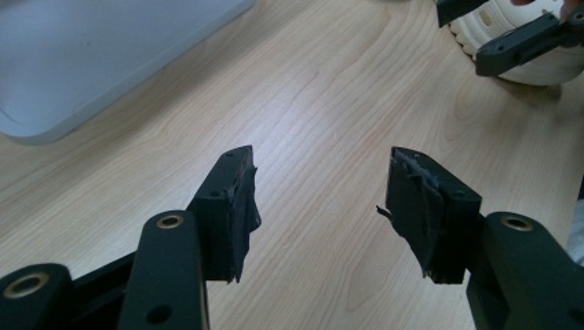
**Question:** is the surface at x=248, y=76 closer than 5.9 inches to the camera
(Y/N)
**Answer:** N

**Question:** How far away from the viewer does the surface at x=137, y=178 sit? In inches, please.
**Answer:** about 7.9 inches

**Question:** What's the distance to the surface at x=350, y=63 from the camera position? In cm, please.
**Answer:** about 28.3 centimeters

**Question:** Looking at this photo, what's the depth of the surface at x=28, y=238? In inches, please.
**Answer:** about 6.8 inches

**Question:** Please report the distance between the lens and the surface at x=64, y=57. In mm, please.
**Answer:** about 217 millimeters

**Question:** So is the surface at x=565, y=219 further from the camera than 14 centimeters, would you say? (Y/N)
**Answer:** Y

